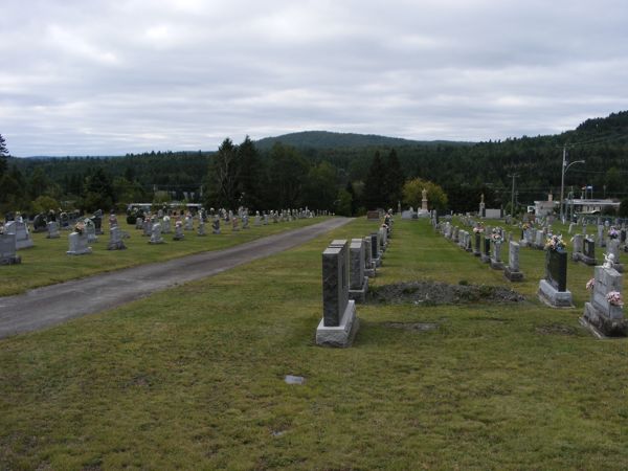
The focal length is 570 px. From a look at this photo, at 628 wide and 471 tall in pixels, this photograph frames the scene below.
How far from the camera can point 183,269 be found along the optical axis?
20.4 metres

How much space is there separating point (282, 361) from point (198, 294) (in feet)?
21.8

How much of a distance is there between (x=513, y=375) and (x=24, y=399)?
20.3 feet

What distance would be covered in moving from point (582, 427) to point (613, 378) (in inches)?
77.4

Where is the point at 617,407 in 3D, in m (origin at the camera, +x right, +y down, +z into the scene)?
(3.41, 1.94, 6.43)

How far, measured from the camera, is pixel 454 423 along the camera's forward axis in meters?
6.01

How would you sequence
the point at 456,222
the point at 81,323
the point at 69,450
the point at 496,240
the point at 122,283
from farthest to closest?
the point at 456,222 → the point at 496,240 → the point at 122,283 → the point at 81,323 → the point at 69,450

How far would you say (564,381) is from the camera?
7.39 m

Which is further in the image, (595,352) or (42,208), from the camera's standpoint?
(42,208)

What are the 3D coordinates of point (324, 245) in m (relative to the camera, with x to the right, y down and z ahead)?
(0.61, 0.55, 31.44)

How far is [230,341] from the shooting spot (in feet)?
31.0

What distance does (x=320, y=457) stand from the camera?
5.27 meters

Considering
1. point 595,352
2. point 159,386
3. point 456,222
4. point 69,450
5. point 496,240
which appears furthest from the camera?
point 456,222

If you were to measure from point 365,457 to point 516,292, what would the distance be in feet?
34.5

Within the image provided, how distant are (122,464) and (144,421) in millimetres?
918

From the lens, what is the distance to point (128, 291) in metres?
15.3

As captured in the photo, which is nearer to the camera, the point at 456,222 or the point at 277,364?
the point at 277,364

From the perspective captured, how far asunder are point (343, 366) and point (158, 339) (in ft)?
11.0

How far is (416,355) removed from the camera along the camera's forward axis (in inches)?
343

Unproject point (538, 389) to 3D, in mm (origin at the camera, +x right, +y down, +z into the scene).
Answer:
(2789, 1918, 7086)

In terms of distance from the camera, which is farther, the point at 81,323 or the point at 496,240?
the point at 496,240

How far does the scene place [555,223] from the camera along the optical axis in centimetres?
5788

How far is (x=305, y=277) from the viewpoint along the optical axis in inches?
707
